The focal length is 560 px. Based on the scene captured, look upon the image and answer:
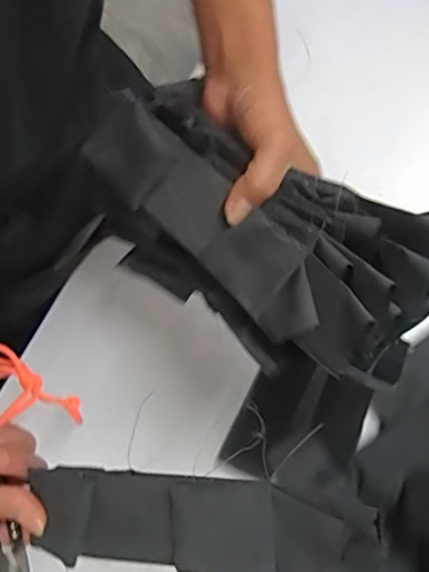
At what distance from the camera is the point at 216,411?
467 mm

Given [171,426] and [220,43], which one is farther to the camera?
[171,426]

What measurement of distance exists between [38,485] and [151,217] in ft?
0.556

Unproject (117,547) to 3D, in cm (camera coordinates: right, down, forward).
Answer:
(-5.2, 14.0, 30.8)

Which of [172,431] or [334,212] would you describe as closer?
[334,212]

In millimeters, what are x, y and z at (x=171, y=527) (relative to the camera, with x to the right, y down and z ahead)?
(-22, 126, 297)

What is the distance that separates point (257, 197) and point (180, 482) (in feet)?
0.518

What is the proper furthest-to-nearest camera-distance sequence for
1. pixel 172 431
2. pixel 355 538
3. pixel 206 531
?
pixel 172 431
pixel 206 531
pixel 355 538

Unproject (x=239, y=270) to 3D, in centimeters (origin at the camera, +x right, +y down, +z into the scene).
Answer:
(1.4, -0.9, 31.2)

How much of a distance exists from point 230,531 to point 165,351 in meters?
0.220

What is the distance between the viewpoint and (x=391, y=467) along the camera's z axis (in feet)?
1.410

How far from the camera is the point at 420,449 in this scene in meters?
0.435

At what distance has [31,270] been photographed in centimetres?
45.2

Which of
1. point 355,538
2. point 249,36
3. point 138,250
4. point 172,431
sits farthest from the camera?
point 172,431

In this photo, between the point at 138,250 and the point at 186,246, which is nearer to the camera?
the point at 186,246

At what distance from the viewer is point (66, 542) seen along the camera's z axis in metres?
0.313

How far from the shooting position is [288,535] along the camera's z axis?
27.4 centimetres

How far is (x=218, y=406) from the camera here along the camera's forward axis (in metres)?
0.468

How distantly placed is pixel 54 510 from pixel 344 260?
213mm

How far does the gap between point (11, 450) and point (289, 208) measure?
21.4 centimetres

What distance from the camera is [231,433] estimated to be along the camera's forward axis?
459mm

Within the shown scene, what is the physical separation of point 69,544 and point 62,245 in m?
0.223

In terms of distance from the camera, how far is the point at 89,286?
1.636ft
